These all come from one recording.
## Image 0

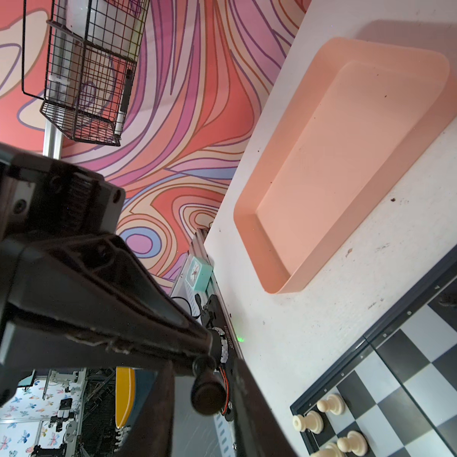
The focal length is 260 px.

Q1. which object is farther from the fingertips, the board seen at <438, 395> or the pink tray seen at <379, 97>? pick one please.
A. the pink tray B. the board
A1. A.

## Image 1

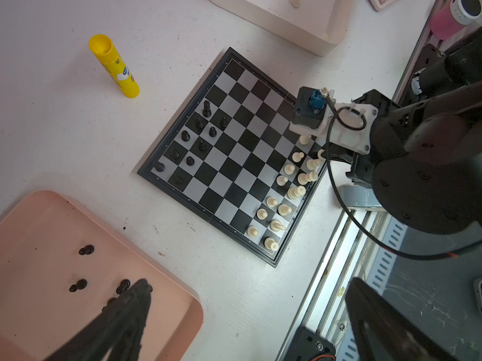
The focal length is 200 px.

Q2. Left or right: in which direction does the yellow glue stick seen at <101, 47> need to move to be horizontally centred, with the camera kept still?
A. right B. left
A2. A.

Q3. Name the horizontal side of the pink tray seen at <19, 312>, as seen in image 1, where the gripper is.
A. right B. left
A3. A.

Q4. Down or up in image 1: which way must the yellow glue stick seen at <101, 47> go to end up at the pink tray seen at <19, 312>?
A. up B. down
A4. B.

